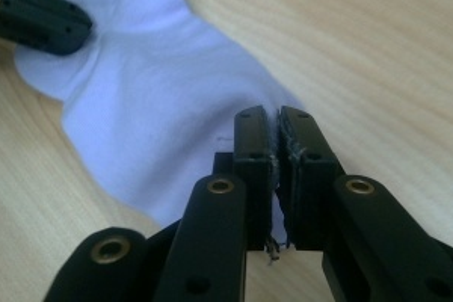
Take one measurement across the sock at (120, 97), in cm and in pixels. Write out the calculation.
True size ≈ 8.9 cm
Endpoints: (73, 142), (203, 21)
Size in pixels = √((203 − 73)² + (142 − 21)²) = 178 px
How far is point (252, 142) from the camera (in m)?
0.08
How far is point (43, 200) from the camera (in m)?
0.15
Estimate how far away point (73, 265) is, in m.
0.05
